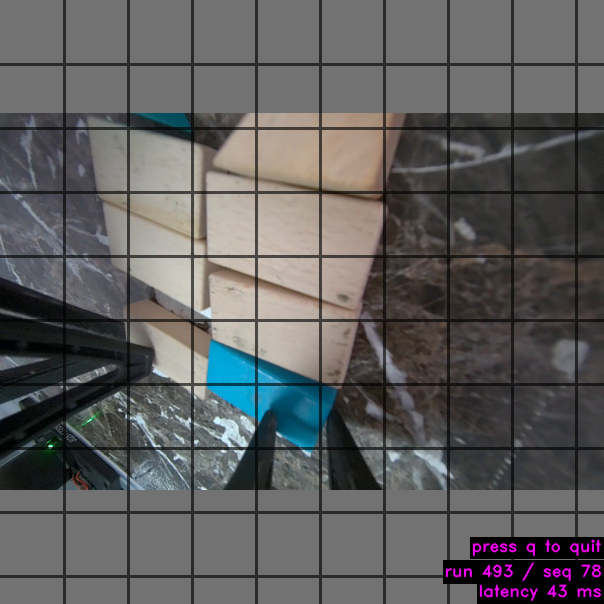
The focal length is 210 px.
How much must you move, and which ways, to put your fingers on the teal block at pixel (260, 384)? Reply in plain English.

Reaching the teal block at pixel (260, 384) means the fingers travel 1.7 centimeters left, 1.8 centimeters up and 0.4 centimeters forward.

